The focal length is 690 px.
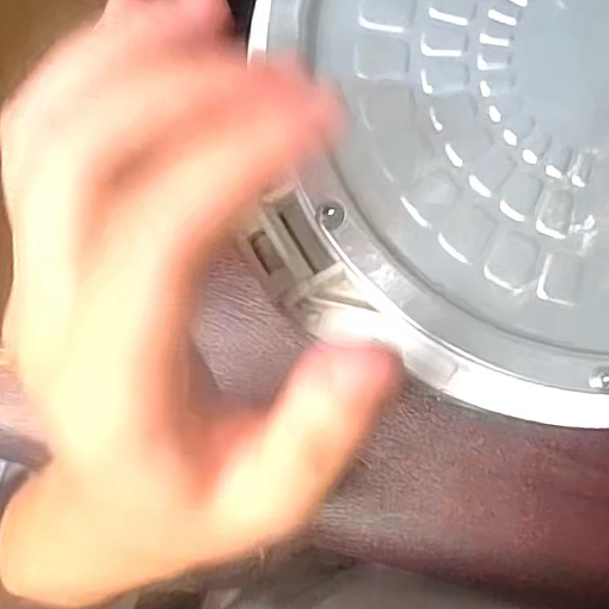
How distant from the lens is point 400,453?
363 millimetres

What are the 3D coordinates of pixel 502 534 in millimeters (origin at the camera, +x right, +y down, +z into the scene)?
(106, 121, 350)

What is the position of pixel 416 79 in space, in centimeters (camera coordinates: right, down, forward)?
(3.3, -6.3, 19.4)

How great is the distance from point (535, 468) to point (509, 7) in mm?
244

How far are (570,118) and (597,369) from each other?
0.234 ft

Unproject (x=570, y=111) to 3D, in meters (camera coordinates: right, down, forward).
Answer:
(0.076, -0.055, 0.186)

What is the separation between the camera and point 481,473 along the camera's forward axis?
35.6 cm

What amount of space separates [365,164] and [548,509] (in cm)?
24.4

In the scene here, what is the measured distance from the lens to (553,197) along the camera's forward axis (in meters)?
0.184

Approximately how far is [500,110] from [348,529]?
243mm

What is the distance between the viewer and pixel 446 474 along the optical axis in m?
0.359

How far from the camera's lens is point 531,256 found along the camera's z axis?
0.183 metres

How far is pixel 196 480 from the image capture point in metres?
0.159

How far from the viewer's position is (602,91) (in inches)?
7.29

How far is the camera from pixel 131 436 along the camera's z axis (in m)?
0.145

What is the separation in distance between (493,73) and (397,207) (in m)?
0.048

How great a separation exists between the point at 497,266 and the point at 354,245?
40mm

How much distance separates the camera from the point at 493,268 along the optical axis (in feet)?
0.603
